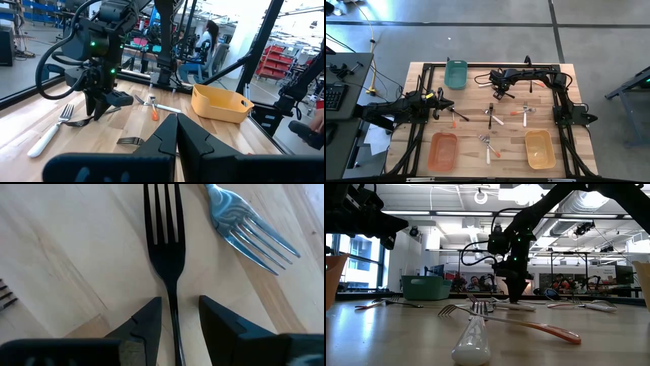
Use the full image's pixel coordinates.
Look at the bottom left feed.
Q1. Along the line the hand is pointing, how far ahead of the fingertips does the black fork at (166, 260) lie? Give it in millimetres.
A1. 7

